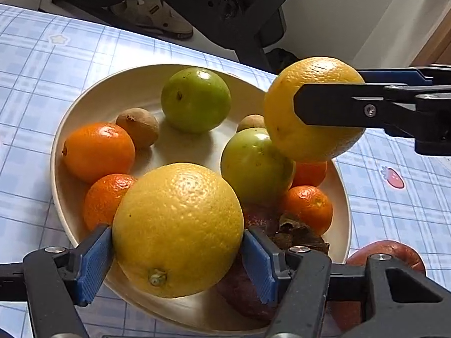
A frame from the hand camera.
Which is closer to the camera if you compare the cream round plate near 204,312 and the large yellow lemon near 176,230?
The large yellow lemon.
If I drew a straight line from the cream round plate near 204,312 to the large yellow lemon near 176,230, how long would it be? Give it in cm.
Approximately 7.6 centimetres.
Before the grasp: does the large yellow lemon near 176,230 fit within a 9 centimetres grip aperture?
Yep.
